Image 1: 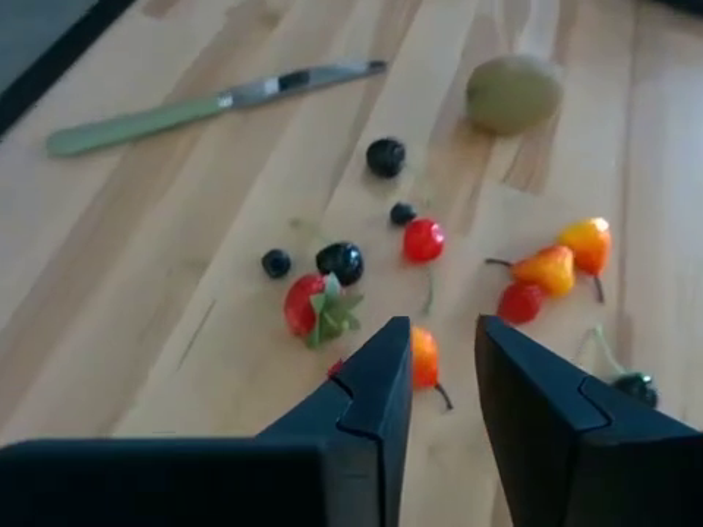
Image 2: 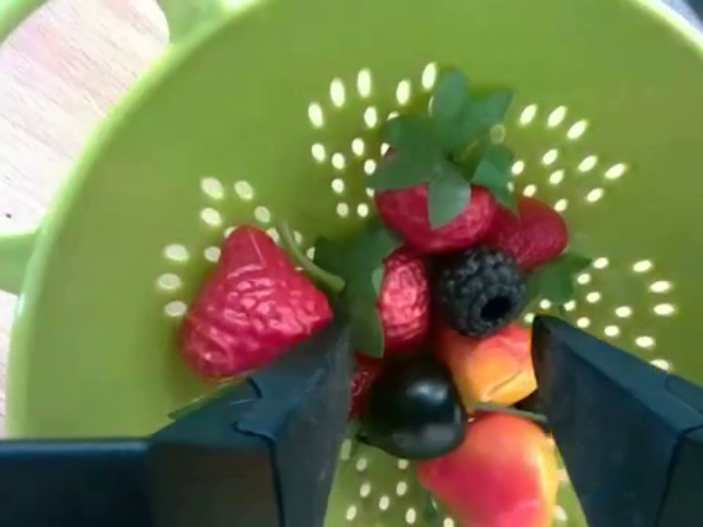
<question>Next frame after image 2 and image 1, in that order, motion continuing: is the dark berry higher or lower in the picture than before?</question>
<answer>higher</answer>
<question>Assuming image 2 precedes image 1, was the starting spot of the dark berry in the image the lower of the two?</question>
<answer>yes</answer>
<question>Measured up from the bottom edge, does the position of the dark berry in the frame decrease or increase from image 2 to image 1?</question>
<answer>increase</answer>
